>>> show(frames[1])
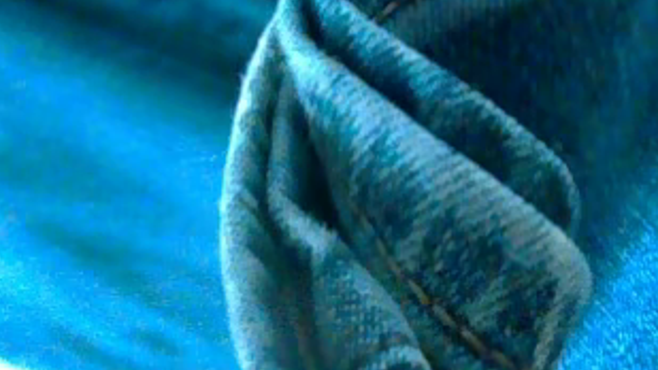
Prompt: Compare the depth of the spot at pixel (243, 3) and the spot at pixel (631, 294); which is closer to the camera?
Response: the spot at pixel (631, 294)

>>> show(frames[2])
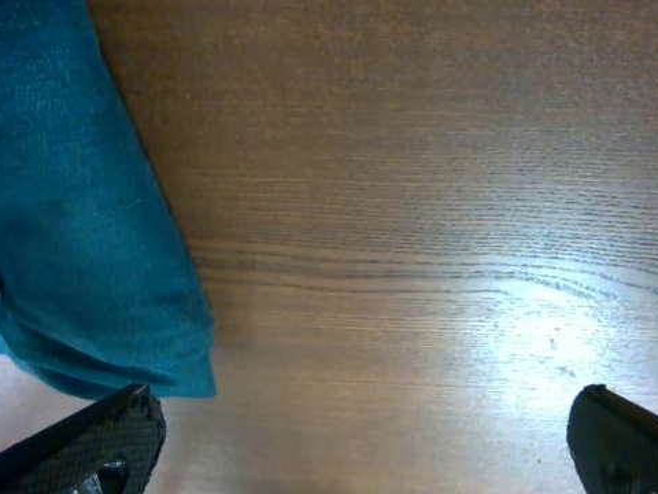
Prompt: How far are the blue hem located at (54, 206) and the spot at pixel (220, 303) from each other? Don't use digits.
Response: four inches

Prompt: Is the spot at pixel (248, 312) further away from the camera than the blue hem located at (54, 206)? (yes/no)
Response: yes

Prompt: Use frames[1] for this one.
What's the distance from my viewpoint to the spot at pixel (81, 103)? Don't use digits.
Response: twelve inches

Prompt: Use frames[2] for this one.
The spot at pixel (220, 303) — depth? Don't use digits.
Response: eleven inches

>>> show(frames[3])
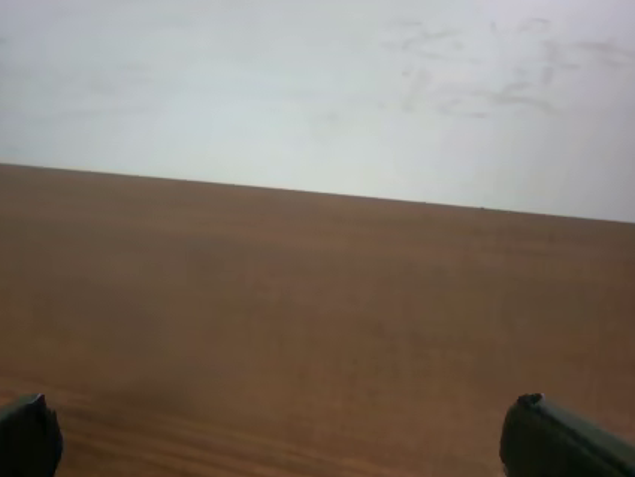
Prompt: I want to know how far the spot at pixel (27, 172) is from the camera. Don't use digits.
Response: twenty-six inches

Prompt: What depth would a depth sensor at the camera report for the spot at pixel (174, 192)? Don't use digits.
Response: twenty-four inches

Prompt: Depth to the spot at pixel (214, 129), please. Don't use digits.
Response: twenty-four inches

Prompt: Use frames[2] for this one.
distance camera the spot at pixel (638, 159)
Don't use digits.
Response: eight inches

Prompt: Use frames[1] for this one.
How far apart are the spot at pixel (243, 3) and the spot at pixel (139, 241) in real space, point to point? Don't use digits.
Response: five inches

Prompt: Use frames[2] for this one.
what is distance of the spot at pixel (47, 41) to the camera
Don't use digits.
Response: eight inches

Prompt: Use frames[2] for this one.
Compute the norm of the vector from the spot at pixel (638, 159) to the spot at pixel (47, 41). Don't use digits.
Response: eleven inches

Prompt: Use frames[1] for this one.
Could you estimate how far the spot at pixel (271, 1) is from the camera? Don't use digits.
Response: ten inches

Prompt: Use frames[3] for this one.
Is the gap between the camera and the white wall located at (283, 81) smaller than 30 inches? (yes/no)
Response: yes

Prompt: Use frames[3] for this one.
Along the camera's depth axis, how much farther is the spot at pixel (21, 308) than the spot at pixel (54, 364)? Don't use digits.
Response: two inches

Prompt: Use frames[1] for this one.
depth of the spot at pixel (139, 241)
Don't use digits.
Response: twelve inches

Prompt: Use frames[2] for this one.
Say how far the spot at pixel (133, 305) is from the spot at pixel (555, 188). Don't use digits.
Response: nine inches

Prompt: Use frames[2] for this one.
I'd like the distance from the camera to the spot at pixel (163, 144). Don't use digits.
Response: nine inches

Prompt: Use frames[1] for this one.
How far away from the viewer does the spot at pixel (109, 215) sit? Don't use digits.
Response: twelve inches

